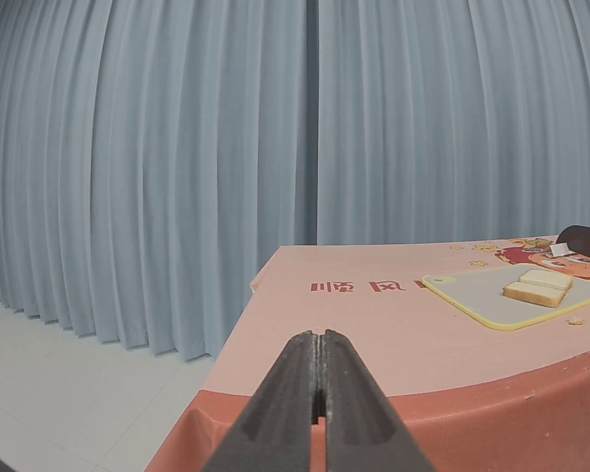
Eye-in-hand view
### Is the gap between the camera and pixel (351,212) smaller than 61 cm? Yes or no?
No

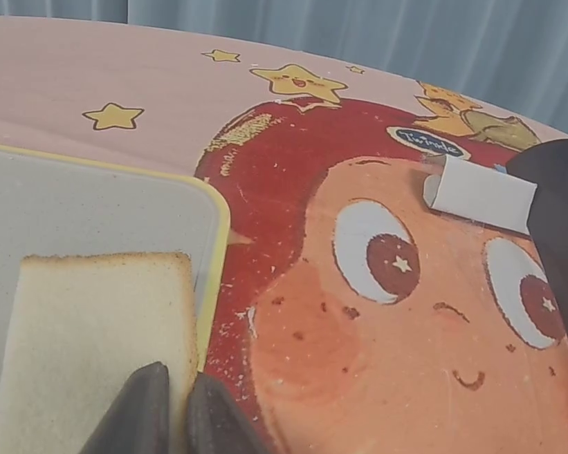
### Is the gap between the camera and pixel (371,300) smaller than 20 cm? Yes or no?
Yes

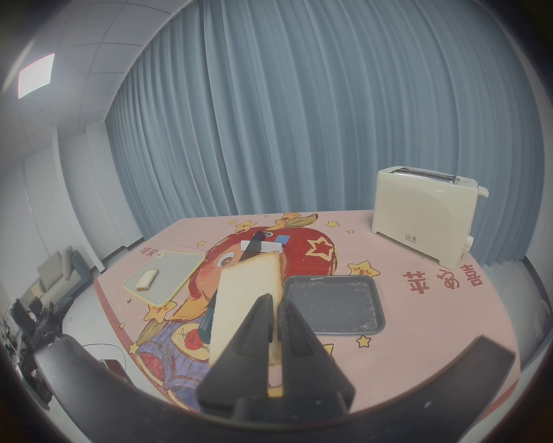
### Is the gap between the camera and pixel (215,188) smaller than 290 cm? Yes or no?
Yes

